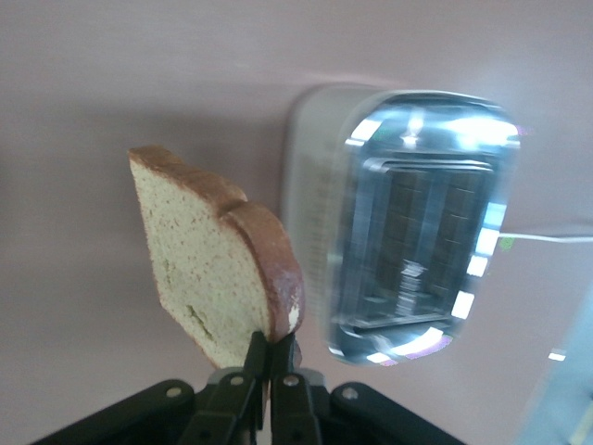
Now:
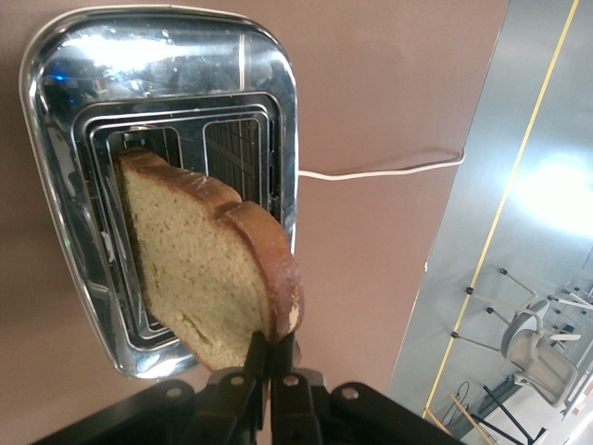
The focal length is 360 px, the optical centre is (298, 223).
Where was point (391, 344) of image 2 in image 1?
[511, 423]
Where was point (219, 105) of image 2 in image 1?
[455, 160]
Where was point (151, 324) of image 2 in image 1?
[361, 320]
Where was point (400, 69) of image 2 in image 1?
[567, 141]
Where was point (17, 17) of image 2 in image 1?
[290, 87]
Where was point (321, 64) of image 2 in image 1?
hidden
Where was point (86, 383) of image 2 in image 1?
hidden
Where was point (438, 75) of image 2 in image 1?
out of view
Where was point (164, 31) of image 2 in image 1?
[436, 107]
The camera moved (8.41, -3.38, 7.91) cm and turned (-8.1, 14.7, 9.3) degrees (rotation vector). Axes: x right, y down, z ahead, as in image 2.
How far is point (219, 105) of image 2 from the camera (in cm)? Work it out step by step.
Match in image 1: (455, 160)
Lens distortion: small
Without the rotation = (455, 160) rotated by (8.1, -14.7, -9.3) degrees = (343, 95)
Parallax in x = 343 - 219 = 124 px
Pixels from centre = 343 - 298 = 45 px
Depth = (focal length × move right - pixels from centre × move ahead) / parallax = (360 × 8.41 - 45 × 7.91) / 124 = (3027.6 - 355.95) / 124 = 2671.65 / 124 = 21.5 cm
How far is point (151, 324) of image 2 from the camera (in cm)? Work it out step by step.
Match in image 1: (361, 320)
Lens distortion: small
Without the rotation = (361, 320) rotated by (8.1, -14.7, -9.3) degrees = (278, 262)
Parallax in x = 278 - 151 = 127 px
Pixels from centre = 278 - 298 = -20 px
Depth = (focal length × move right - pixels from centre × move ahead) / parallax = (360 × 8.41 - (-20) × 7.91) / 127 = (3027.6 - (-158.2)) / 127 = 3185.8 / 127 = 25.1 cm
